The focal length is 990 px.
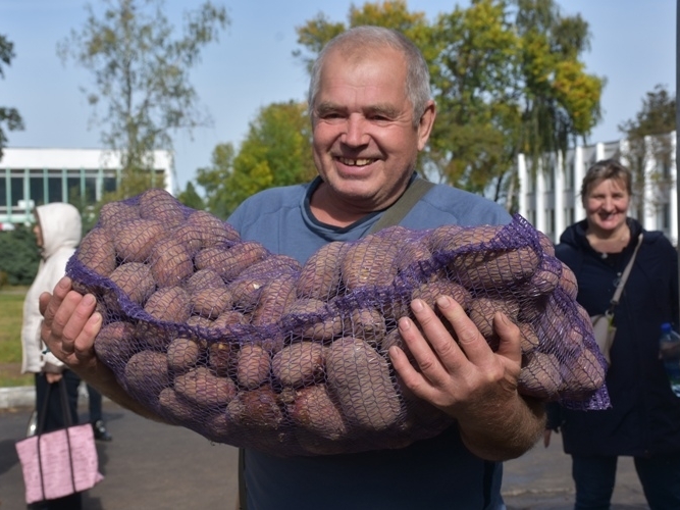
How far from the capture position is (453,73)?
125ft

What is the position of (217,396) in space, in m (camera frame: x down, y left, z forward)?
(0.30, 0.26, 2.11)

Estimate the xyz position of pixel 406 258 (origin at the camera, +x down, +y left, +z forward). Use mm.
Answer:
(7, -139, 2077)

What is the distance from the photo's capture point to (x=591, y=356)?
90.9 inches

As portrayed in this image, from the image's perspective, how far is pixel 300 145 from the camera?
149 feet

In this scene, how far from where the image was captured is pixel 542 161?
43.3 m

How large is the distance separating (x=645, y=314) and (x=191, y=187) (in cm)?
3898

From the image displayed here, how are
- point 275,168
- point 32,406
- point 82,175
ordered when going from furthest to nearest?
1. point 82,175
2. point 275,168
3. point 32,406

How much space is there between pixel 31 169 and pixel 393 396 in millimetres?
73220

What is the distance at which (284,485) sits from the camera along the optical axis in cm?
246

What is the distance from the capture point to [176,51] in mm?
24622

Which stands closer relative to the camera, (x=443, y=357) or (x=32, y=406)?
(x=443, y=357)

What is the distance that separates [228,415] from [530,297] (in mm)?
689

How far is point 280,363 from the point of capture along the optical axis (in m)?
2.05

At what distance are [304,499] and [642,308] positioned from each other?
3.10 metres

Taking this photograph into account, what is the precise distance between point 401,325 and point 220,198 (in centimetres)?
4907

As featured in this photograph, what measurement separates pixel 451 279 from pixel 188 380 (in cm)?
60

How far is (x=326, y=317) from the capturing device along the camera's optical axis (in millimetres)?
2051

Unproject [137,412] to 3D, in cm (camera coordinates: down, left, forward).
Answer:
(42, 54, 263)

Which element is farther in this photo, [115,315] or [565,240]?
[565,240]

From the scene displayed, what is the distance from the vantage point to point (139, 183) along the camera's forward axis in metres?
24.5

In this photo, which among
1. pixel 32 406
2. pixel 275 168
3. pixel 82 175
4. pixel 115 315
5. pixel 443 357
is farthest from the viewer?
pixel 82 175
